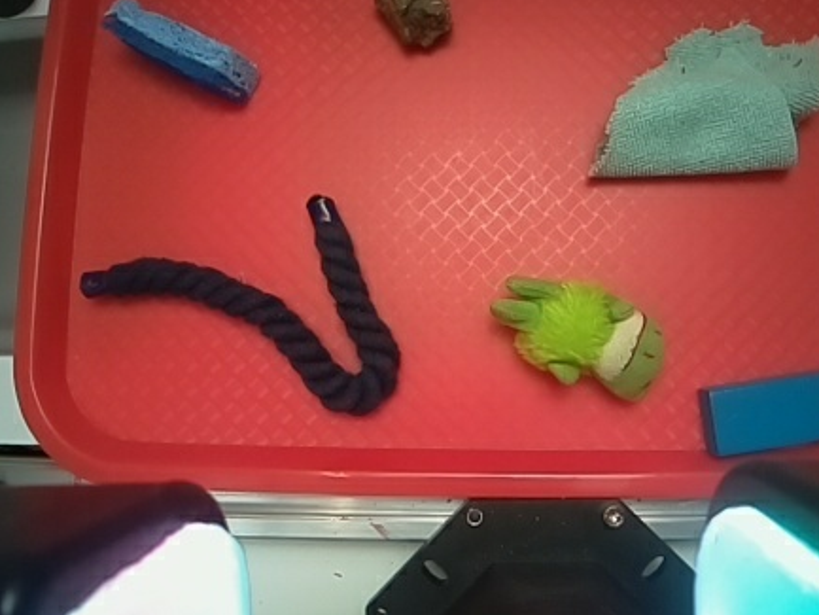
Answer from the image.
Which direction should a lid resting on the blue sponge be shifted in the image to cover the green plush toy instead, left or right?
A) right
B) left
A
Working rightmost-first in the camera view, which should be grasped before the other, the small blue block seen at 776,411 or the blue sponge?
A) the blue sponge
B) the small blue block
B
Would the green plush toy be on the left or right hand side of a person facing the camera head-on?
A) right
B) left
B
